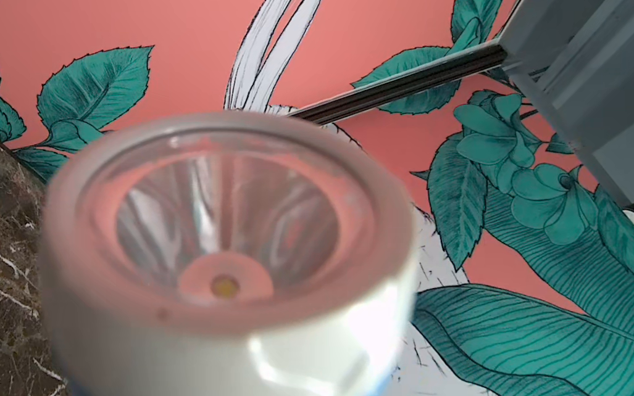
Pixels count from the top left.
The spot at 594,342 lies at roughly 77.7 cm from the camera.
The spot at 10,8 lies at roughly 40.4 cm from the camera.
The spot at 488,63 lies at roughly 94.9 cm from the camera.
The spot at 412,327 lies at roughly 76.5 cm from the camera.
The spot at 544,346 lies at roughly 76.9 cm from the camera.
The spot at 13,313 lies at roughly 48.2 cm from the camera.
